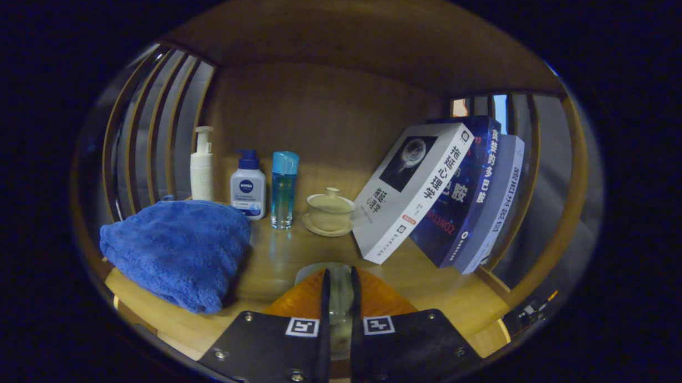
Depth-wise, which is further back, the spot at pixel (339, 315) or the countertop at (427, 283)?
A: the countertop at (427, 283) B: the spot at pixel (339, 315)
A

Depth-wise, which is further back, the spot at pixel (294, 277) or the spot at pixel (296, 236)?
A: the spot at pixel (294, 277) B: the spot at pixel (296, 236)
B

Depth-wise, which is further back, the spot at pixel (387, 301) or the spot at pixel (260, 223)?
A: the spot at pixel (387, 301) B: the spot at pixel (260, 223)
B

Depth-wise, which is further back, the spot at pixel (392, 226) or the spot at pixel (225, 286)?
A: the spot at pixel (225, 286) B: the spot at pixel (392, 226)
B

How far is the spot at pixel (392, 226) located from the countertop at (427, 283)?
A: 6.7 centimeters B: 10.4 centimeters
B

